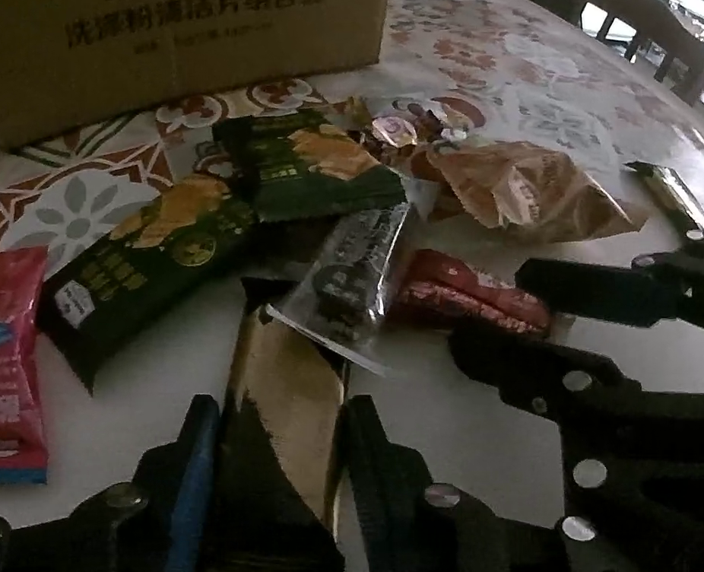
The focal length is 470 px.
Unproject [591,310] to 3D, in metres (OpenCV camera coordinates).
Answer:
(0.081, 0.008, 0.142)

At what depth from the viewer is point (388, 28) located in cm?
33.1

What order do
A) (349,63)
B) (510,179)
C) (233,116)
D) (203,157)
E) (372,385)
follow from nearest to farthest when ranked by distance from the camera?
(372,385) < (510,179) < (203,157) < (233,116) < (349,63)

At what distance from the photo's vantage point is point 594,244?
193 millimetres

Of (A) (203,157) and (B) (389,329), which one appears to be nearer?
(B) (389,329)

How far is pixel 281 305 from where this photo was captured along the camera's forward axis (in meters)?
0.128

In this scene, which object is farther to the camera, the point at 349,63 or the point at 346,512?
the point at 349,63

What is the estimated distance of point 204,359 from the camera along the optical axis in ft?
0.442

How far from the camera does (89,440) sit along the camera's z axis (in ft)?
0.367

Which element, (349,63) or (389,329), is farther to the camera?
(349,63)

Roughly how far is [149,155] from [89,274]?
8.5 cm

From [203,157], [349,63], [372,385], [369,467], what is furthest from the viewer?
[349,63]

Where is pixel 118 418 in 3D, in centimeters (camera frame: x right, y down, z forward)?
(-6.6, 3.9, 11.8)

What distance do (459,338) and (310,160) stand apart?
0.078 m

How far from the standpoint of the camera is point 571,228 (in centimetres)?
16.4

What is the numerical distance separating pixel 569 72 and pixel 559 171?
236 mm

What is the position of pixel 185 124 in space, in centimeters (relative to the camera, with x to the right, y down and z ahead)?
(-8.1, -8.2, 21.4)

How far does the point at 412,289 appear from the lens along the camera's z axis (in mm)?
143

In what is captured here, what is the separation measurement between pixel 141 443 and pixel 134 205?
0.102 m

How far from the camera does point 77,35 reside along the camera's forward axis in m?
0.166

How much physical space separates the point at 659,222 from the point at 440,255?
0.155 meters

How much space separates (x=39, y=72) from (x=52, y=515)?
7.61 inches

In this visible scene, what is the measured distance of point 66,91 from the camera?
184 mm
